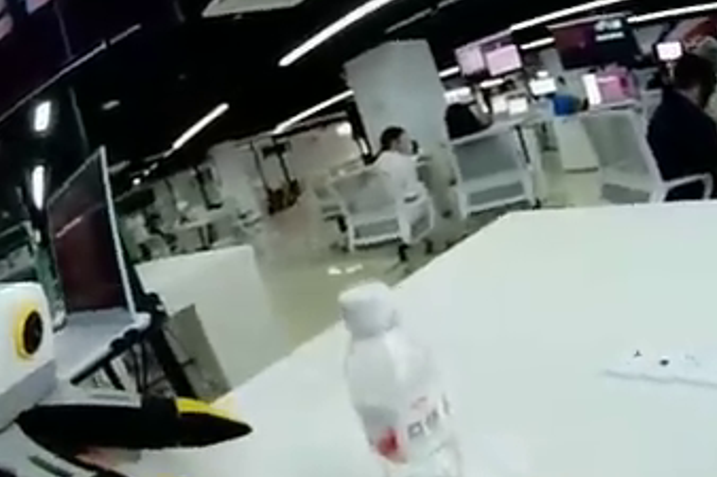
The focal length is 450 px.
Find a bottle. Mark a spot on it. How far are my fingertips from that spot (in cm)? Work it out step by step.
Where the fingertips would meet: pixel (387, 476), depth ≈ 12.8 cm
Bottle: pixel (399, 401), depth ≈ 26.4 cm
Ahead = object depth - fingertip depth = 26.4 - 12.8 = 13.6 cm
Right of the fingertips ≈ 1.9 cm
Down from the fingertips ≈ 1.0 cm
Distance = √(ahead² + right² + down²) = √(13.6² + 1.9² + 1.0²) = 13.8 cm
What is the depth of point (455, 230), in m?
3.49
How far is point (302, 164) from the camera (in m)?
5.07
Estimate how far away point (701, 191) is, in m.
1.47
